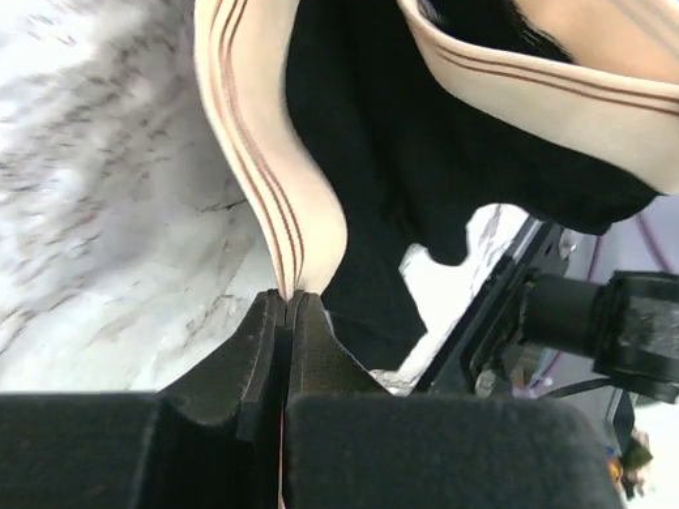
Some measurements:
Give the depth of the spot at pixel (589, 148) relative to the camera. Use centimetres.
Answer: It's roughly 15.5 centimetres from the lens.
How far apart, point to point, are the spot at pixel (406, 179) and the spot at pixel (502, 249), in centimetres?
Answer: I'd say 20.5 centimetres.
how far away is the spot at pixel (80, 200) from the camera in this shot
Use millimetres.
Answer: Somewhere near 166 millimetres.
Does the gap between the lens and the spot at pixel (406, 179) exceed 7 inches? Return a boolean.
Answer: true
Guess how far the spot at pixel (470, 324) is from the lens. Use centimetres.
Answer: Close to 40.0 centimetres.
